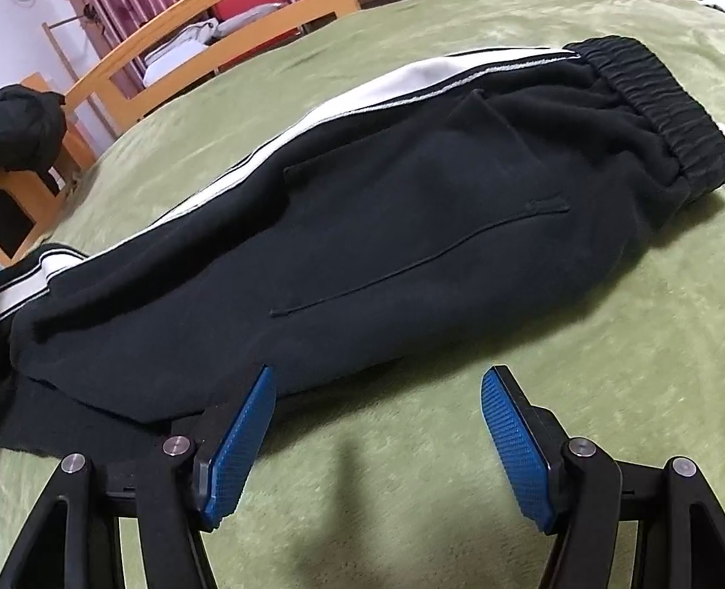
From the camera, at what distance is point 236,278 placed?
23.8 centimetres

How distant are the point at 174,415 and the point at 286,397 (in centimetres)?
7.4

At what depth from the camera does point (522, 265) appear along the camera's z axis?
16.3 cm

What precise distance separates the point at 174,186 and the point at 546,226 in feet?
1.556

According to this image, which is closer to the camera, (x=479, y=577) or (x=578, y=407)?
(x=479, y=577)

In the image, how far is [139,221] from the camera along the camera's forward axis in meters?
0.442

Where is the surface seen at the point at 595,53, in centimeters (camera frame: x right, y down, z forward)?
(15.5, -16.0, 17.9)

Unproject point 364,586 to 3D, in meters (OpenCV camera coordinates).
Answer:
(-0.001, 0.121, 0.121)

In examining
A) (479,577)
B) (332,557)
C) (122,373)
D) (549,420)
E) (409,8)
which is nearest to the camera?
(549,420)

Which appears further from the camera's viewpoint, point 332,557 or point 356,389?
point 356,389

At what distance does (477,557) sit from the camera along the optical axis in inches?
4.53

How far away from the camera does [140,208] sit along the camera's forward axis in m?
0.473

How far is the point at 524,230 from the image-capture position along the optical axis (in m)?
0.168

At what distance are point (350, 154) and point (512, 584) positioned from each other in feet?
0.860

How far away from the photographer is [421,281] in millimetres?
181

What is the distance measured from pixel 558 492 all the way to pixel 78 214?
0.927 meters

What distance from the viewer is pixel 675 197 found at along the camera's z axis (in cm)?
13.9
